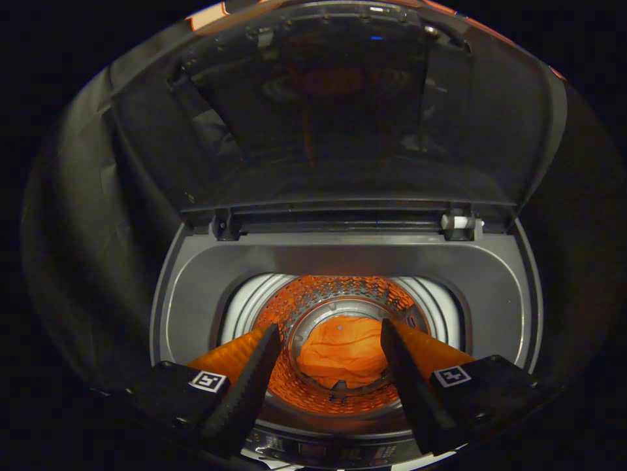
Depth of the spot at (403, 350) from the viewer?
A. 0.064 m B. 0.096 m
B. 0.096 m
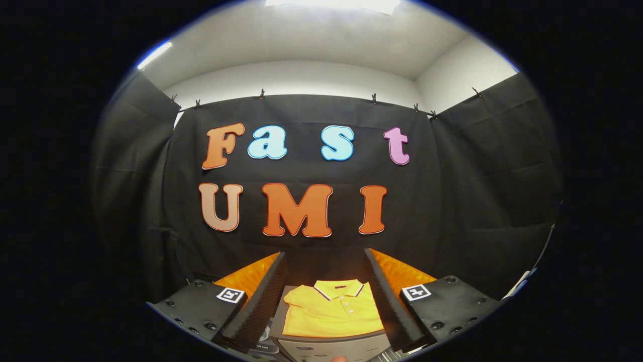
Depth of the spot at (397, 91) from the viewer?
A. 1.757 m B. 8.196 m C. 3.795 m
A. 1.757 m
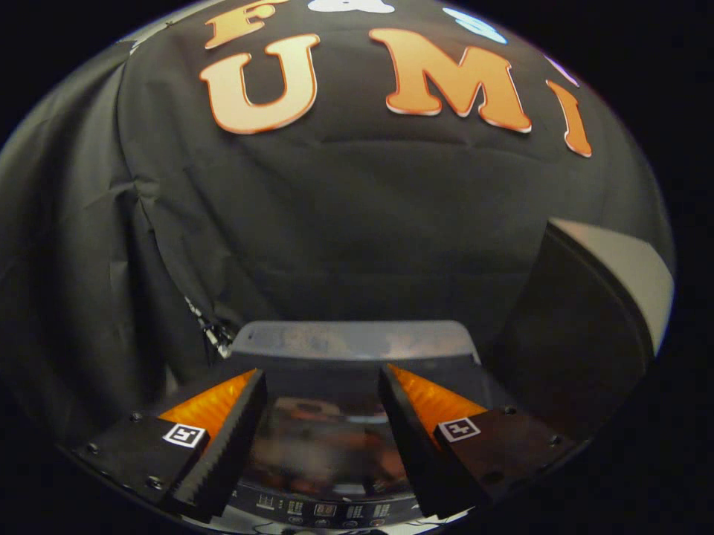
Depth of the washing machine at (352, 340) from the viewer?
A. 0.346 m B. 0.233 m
A. 0.346 m
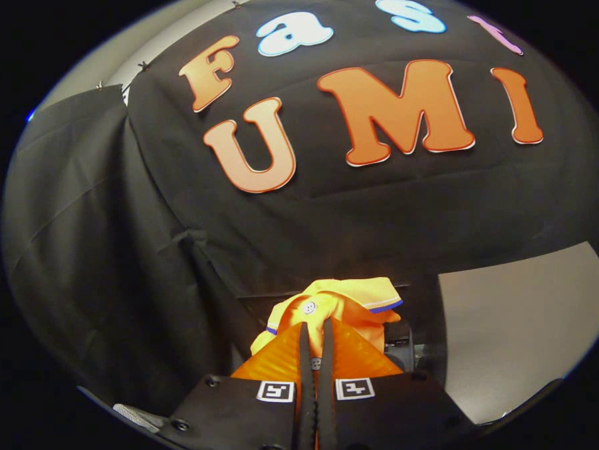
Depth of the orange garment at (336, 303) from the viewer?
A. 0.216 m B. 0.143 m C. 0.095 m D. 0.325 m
B. 0.143 m
